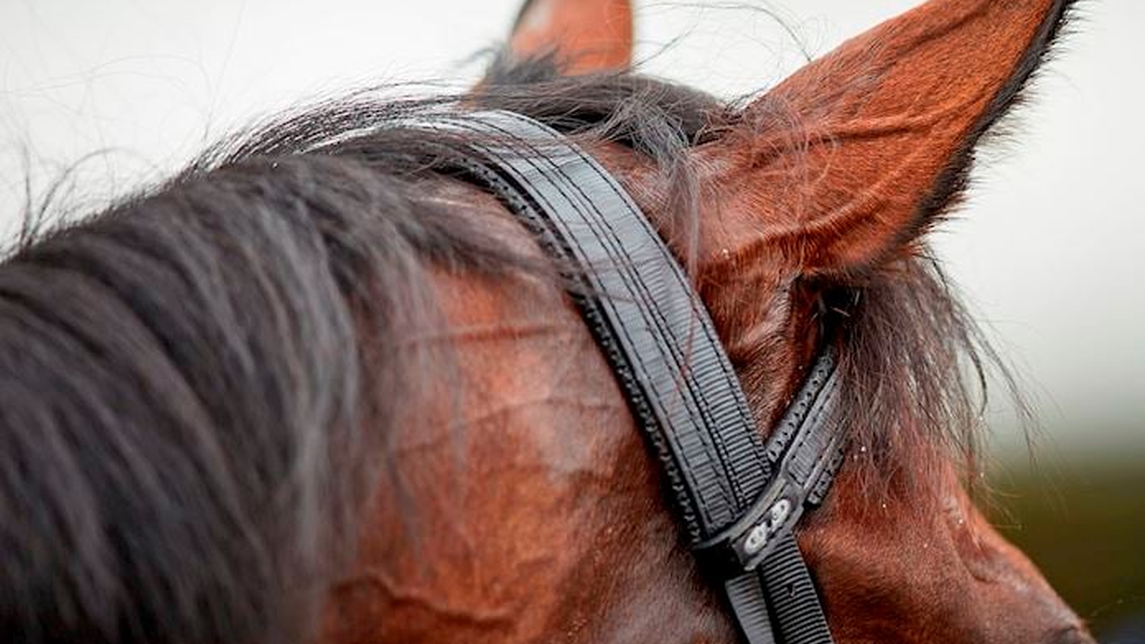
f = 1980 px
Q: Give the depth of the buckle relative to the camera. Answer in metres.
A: About 0.623 m.
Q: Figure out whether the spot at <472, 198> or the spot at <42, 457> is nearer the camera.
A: The spot at <42, 457>.
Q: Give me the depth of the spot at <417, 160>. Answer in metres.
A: About 0.636 m.
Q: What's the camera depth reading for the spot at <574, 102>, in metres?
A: About 0.704 m.
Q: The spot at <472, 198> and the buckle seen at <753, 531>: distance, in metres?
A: About 0.137 m.
